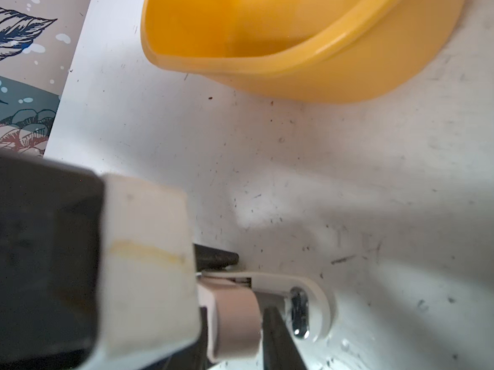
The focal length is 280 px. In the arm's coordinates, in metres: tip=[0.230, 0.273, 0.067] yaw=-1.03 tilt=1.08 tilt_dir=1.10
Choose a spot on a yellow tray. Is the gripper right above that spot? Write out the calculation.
Yellow tray: at (276, 11)
Going straight down, the gripper lands at: (303, 309)
Gap right in the picture: about -0.002 m
Gap up in the picture: about 0.161 m
Picture right, in the arm's axes = (cos(yaw), sin(yaw)) = (cos(-1.03), sin(-1.03)) = (0.515, -0.857)
Picture up, in the arm's axes = (-sin(yaw), cos(yaw)) = (0.857, 0.515)
Move = gap right * picture right + gap up * picture up = -0.002 * (0.515, -0.857) + 0.161 * (0.857, 0.515) = (0.137, 0.085) m
New position = tip + move = (0.230, 0.273) + (0.137, 0.085) = (0.367, 0.358) m
Distance to move = sqrt(0.137^2 + 0.085^2) = 0.161 m
Lined up (within 0.02 m)? 0.161 >= 0.02, so no
